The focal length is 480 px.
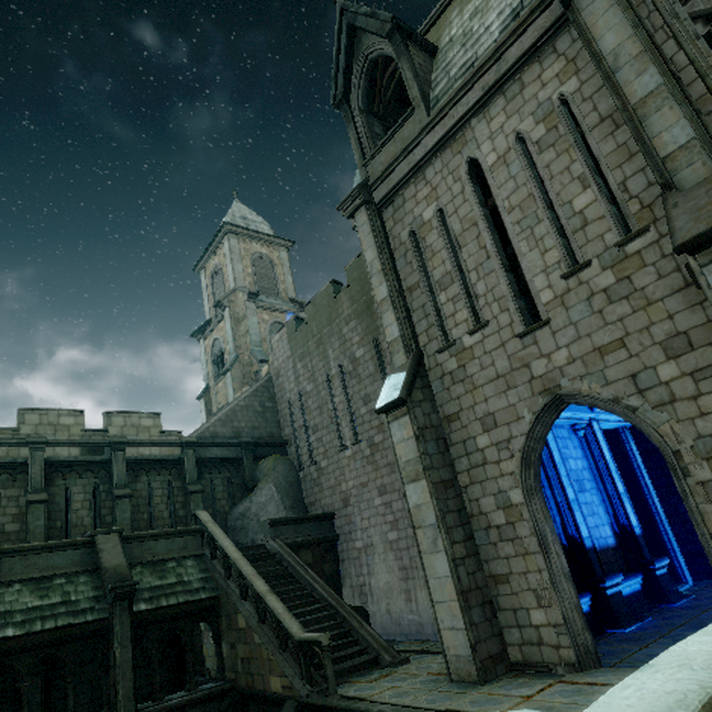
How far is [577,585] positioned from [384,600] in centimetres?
667

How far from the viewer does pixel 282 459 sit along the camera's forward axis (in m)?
21.4

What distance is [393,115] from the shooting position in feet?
62.8

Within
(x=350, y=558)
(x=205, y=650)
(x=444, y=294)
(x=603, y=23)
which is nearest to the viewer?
(x=603, y=23)

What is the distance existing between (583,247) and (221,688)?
1422 centimetres

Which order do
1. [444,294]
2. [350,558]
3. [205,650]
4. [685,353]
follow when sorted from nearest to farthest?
1. [685,353]
2. [444,294]
3. [205,650]
4. [350,558]

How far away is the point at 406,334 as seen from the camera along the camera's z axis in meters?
12.8

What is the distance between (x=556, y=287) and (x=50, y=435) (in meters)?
17.1

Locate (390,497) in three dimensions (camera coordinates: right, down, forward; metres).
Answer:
(1.18, 5.16, 17.29)

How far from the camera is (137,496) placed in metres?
17.9

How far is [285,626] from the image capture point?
11.3 m

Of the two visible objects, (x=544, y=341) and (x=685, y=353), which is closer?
(x=685, y=353)

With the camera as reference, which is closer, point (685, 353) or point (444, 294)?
point (685, 353)

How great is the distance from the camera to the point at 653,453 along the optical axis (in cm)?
1872

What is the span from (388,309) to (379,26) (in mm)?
8352

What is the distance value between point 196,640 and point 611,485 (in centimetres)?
1451

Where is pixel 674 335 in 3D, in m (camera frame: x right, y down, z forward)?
(5.25, -0.28, 8.72)

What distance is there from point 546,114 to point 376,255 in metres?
4.90

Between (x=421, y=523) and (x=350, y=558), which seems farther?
(x=350, y=558)

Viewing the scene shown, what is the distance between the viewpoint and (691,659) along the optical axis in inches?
84.4

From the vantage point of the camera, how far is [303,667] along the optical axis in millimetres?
10753

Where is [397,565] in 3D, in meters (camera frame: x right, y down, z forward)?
(1.39, 7.24, 16.28)

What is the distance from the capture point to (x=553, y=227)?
1061cm
